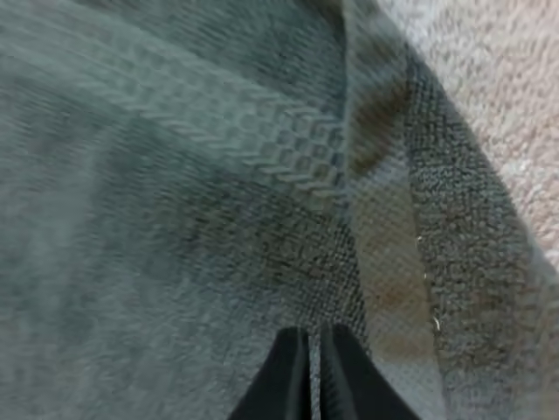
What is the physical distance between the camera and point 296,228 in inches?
6.75

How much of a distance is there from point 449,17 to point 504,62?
21mm

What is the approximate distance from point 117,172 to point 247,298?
2.44 inches

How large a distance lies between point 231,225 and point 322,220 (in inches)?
1.21

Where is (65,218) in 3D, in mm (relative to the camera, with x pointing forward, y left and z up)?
(199, 82, 0)

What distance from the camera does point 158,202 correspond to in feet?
0.60

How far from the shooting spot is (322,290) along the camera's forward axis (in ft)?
0.56

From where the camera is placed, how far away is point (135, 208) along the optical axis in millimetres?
184

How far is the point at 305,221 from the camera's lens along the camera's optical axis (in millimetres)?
170

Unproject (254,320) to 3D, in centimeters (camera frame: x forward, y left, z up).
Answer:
(18.1, 1.1, -3.5)

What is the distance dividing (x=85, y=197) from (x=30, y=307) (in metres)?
0.04

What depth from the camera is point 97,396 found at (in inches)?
7.93

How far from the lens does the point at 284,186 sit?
0.17 meters

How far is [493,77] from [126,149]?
118 mm

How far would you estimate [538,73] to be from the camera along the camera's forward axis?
153mm

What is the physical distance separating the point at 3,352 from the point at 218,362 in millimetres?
86

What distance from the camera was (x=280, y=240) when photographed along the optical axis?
6.83 inches

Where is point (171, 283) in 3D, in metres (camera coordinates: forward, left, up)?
(0.192, 0.041, -0.023)
